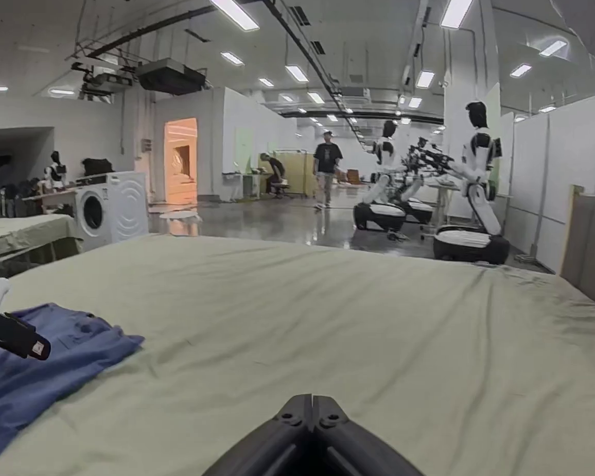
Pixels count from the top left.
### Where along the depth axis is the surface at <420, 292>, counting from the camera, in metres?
0.706 metres.

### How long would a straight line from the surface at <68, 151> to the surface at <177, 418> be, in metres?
8.070 metres.

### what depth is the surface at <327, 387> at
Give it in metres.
0.355 metres.

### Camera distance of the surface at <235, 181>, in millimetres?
7907 millimetres.

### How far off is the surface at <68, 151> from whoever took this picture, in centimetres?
565.6 centimetres.

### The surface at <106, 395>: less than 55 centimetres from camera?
Yes.

